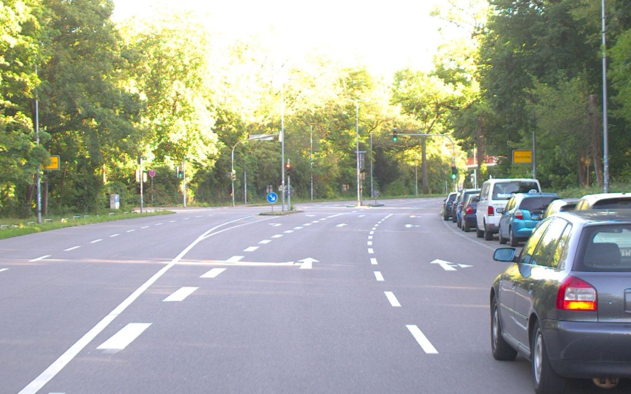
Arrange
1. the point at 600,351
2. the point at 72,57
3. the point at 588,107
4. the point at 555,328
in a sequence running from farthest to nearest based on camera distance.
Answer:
1. the point at 72,57
2. the point at 588,107
3. the point at 555,328
4. the point at 600,351

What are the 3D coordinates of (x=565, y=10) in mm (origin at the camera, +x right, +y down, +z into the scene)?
(11554, -8560, 71305)

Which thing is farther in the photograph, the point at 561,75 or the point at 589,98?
the point at 561,75

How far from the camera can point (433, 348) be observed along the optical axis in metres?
14.9

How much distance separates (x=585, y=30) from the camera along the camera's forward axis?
73.7 m

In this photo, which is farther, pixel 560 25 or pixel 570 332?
pixel 560 25

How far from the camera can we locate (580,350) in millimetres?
10301

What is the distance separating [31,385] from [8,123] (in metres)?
58.8

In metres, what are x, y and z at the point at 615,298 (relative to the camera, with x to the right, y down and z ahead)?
(1.99, 0.67, 10.23)

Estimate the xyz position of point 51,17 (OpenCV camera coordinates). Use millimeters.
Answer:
(-12073, -8183, 70263)

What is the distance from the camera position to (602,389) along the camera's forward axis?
1028cm

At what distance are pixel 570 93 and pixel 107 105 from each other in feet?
86.7

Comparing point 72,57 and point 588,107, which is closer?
point 588,107

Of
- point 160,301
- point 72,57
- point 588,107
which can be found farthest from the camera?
point 72,57

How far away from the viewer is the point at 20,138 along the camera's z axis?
67.6 m

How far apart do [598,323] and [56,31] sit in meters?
64.9

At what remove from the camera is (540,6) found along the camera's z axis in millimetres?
72335

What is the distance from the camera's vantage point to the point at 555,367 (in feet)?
36.4

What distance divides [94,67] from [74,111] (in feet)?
10.0

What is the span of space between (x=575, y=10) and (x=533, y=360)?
6028 cm

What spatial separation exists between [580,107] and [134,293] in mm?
41128

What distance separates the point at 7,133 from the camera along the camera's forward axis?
69.4m

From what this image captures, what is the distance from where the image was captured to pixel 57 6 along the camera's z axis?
70.4 metres
